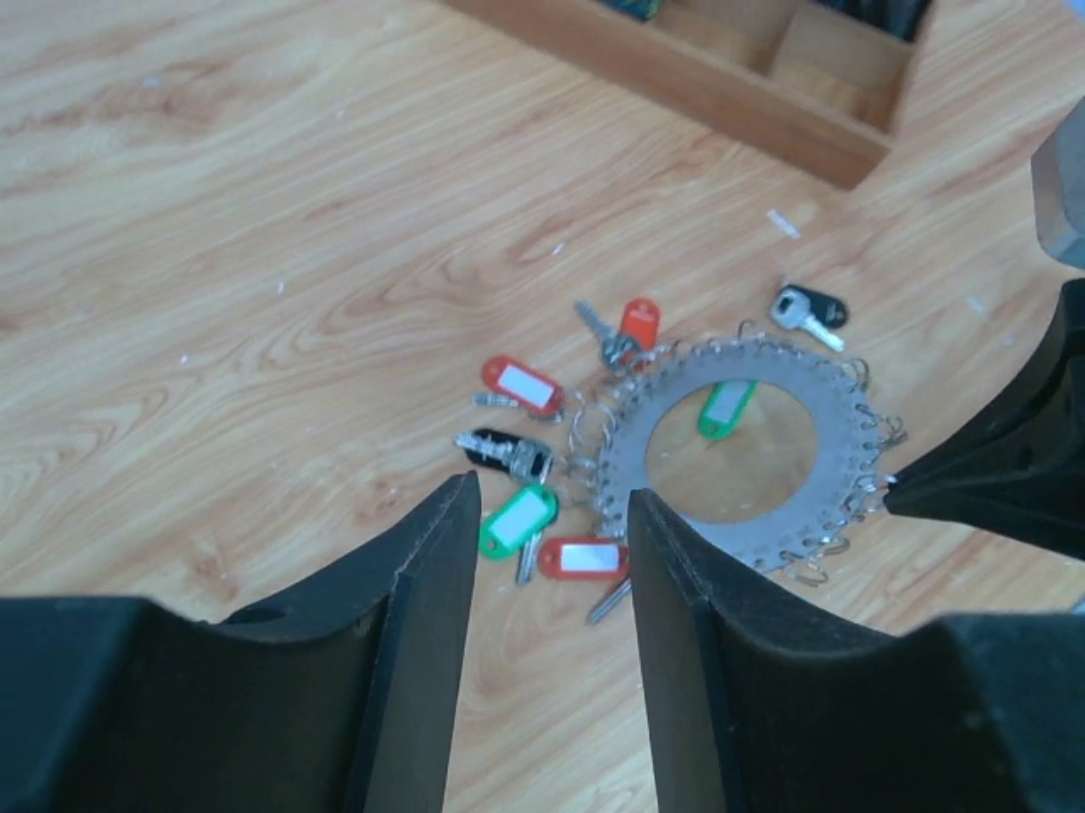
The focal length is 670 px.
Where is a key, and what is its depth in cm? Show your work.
Position in the image: (529, 512)
Edge pixels: (503, 506), (529, 537)
Size in the image = sqrt((529 - 503)^2 + (537 - 506)^2) = 40 px
Physical size ≈ 2.1 cm
Distance from the camera = focal length * physical size / size in the image = 670 * 2.1 / 40 = 35.2 cm
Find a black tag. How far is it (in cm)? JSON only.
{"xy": [831, 312], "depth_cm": 42.4}
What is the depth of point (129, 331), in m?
0.357
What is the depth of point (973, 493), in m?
0.247
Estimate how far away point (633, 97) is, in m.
0.456
